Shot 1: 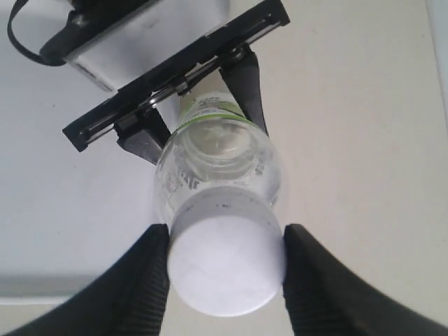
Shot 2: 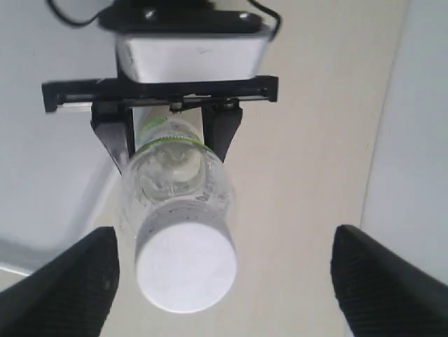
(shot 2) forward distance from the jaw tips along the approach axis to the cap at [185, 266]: 0.4 inches
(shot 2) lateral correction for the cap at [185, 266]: left 0.6 inches
